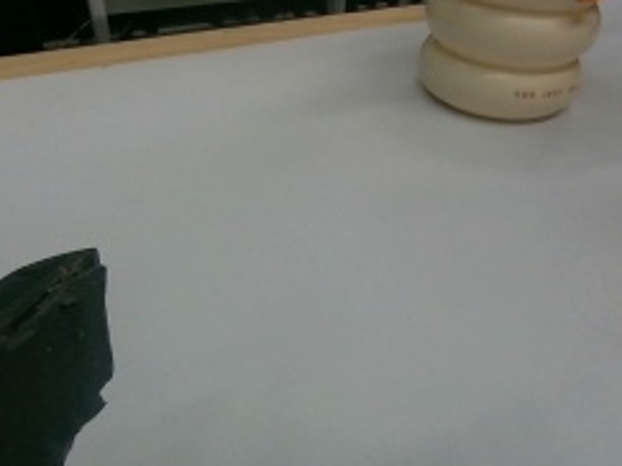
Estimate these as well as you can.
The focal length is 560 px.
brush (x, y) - Can't see any brush.
the holder camera distance - 12 in.
the spot at (x=551, y=88) depth from viewpoint - 13 in.
